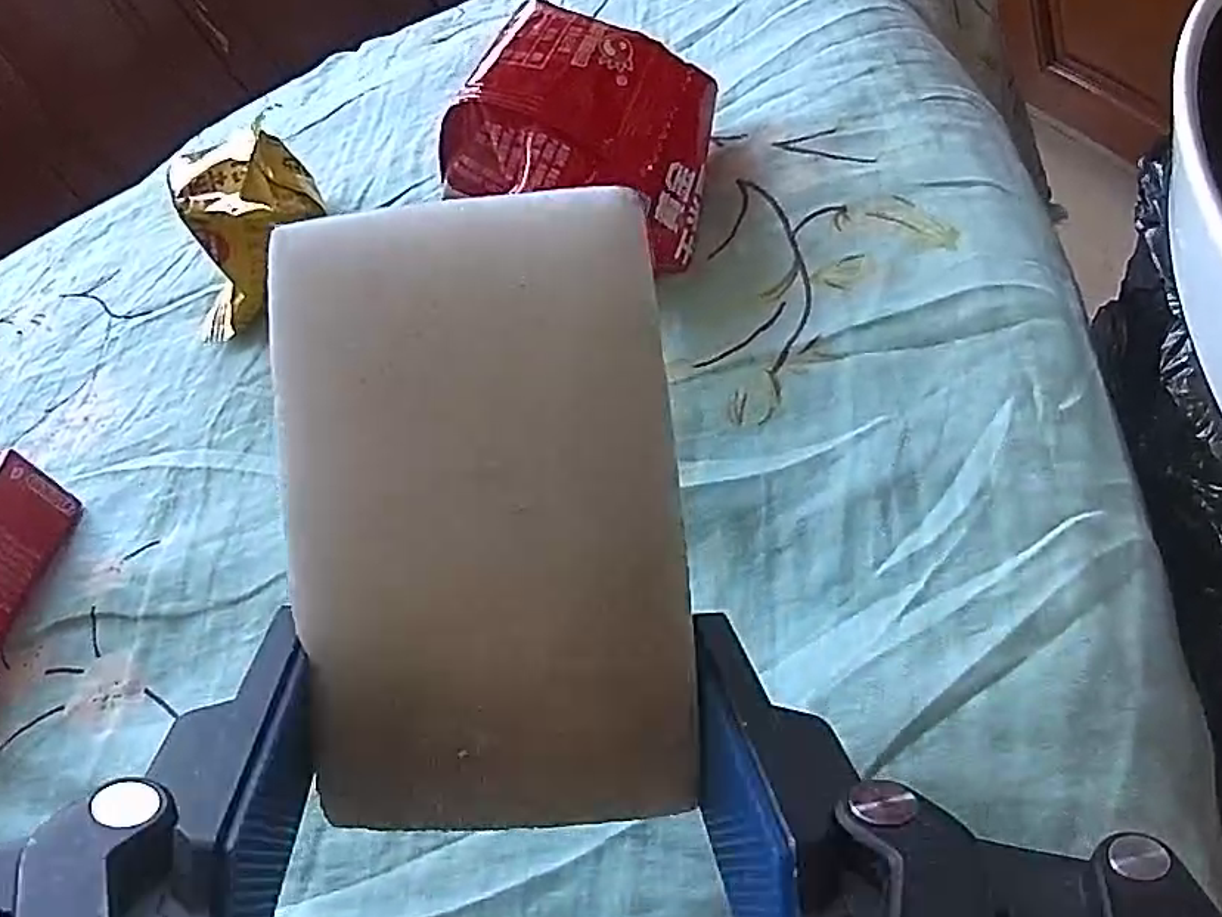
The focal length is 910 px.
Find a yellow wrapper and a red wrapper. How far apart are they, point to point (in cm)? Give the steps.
Yellow wrapper: pixel (233, 192), depth ~ 26.5 cm
Red wrapper: pixel (568, 99), depth ~ 19.6 cm
Gap in the image plane ~ 9.6 cm
Depth gap = 26.5 - 19.6 = 6.9 cm
Distance = sqrt(gap in the image plane**2 + depth gap**2) = sqrt(9.6**2 + 6.9**2) = 11.8 cm
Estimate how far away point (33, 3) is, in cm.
124.0
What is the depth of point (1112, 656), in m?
0.108
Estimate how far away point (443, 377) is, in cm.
11.0
